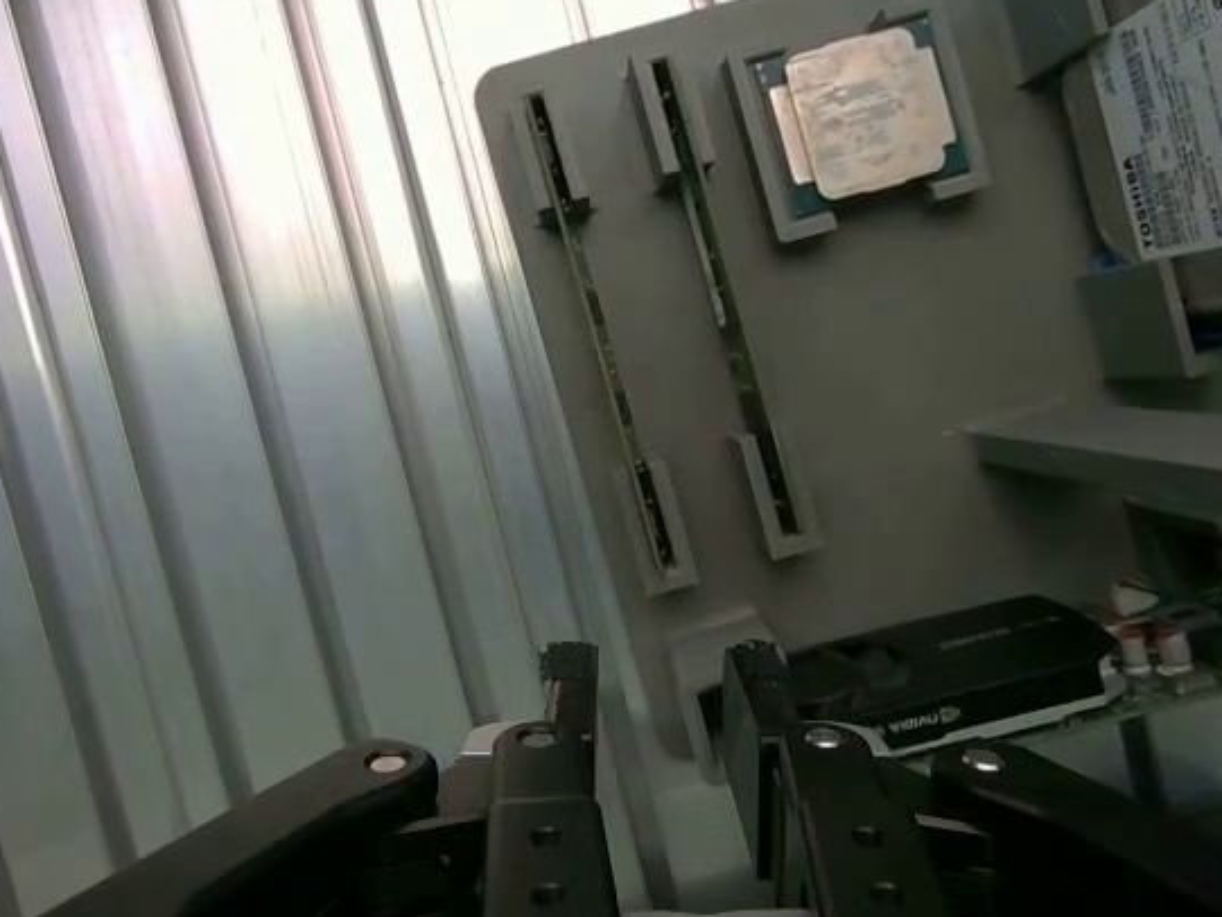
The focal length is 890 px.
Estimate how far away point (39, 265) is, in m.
0.27
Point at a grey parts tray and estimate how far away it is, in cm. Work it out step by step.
Location: (920, 319)
Edges: (567, 416), (1081, 276)
Size in pixels = √((1081 − 567)² + (416 − 276)²) = 533 px
Actual size ≈ 16.1 cm
Depth = focal length × actual size ÷ size in pixels = 890 × 16.1 ÷ 533 = 26.9 cm
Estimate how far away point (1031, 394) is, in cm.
26.8
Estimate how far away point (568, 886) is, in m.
0.08
